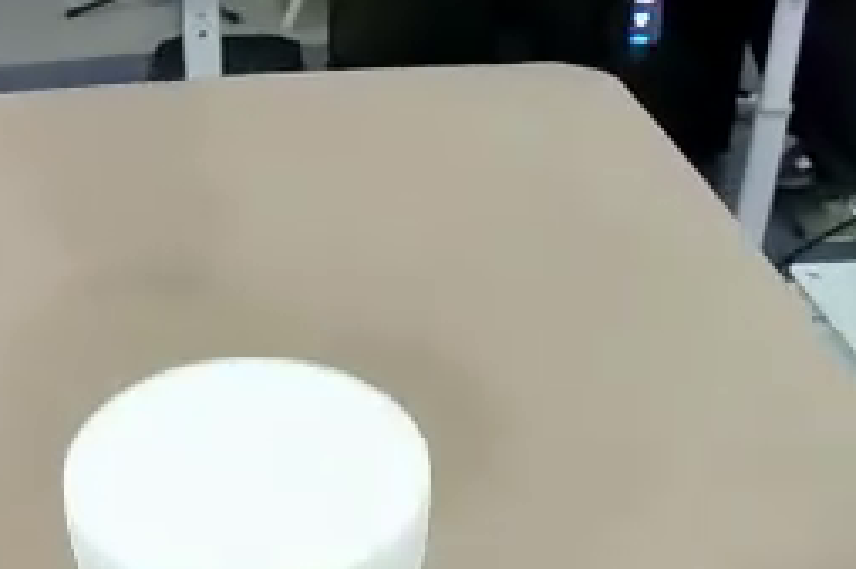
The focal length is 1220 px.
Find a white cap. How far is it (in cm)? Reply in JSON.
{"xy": [247, 499], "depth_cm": 16.0}
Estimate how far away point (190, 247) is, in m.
0.56
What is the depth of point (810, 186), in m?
2.29
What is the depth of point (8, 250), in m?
0.57
